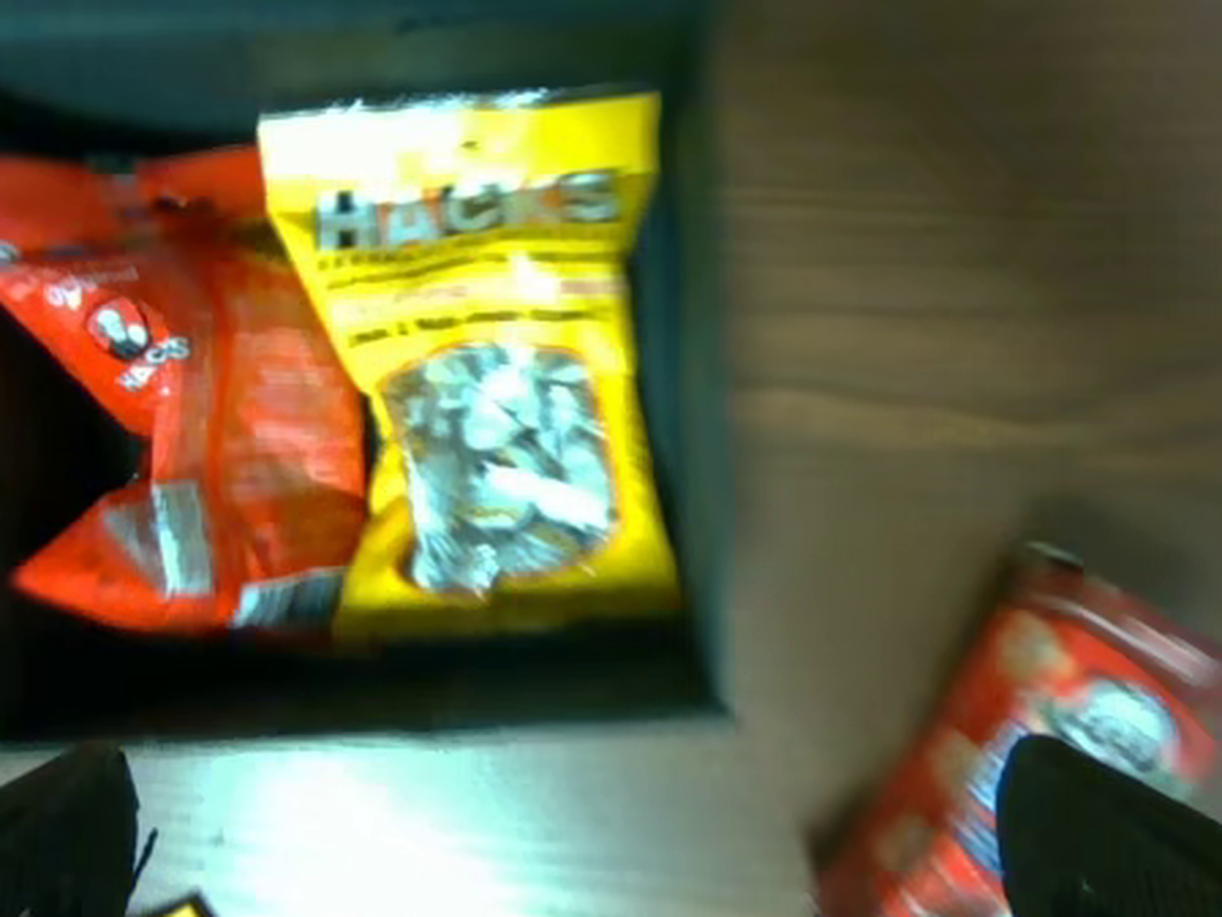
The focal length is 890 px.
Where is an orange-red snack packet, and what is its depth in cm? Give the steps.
Location: (129, 259)
Endpoints: (131, 171), (211, 627)
Apparent span = √((211 − 131)² + (627 − 171)²) = 463 px
Real span ≈ 13.7 cm
Depth = focal length × real span / apparent span = 890 × 13.7 / 463 = 26.3 cm
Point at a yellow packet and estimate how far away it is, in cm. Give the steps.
Location: (455, 202)
Endpoints: (457, 100), (484, 629)
Apparent span = √((484 − 457)² + (629 − 100)²) = 530 px
Real span ≈ 15.9 cm
Depth = focal length × real span / apparent span = 890 × 15.9 / 530 = 26.7 cm
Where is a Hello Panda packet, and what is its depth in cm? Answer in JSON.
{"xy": [1084, 670], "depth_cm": 26.4}
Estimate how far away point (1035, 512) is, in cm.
30.7
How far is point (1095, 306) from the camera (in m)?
0.301
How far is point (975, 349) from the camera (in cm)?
30.1
